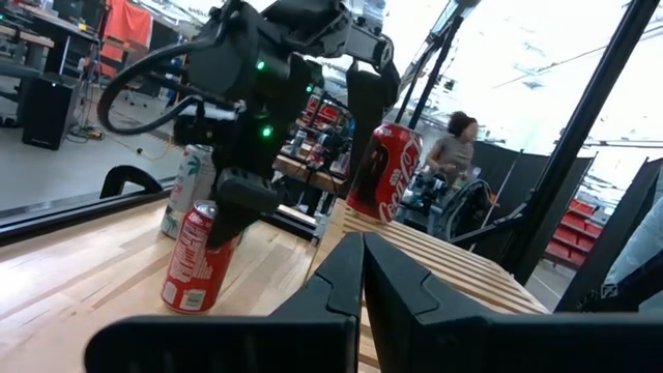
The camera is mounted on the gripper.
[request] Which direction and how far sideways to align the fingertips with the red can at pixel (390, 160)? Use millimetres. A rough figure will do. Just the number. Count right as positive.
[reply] +64
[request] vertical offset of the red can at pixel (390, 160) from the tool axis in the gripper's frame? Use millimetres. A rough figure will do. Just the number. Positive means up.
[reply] -62
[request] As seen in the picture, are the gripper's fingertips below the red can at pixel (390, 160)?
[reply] yes
